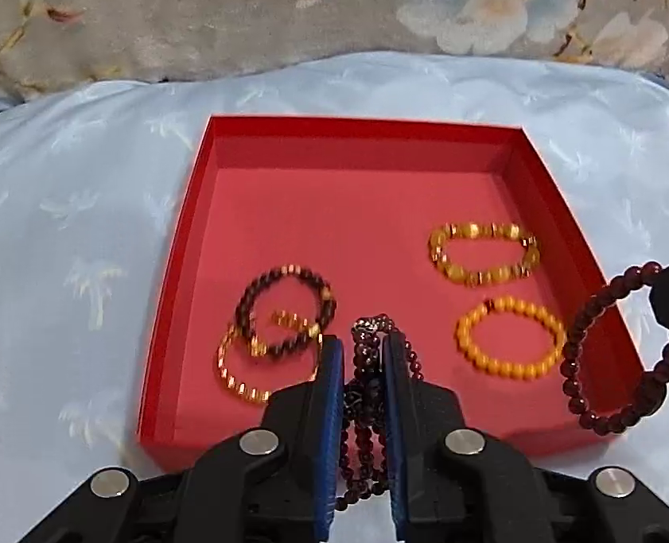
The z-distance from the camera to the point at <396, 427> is 88 mm.
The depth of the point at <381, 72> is 438 mm.
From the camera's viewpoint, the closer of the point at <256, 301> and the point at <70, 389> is the point at <70, 389>.
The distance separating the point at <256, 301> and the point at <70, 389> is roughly 123 mm.
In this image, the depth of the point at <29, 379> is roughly 237 mm.
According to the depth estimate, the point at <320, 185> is 361 mm from the camera.
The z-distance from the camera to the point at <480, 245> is 330 mm.
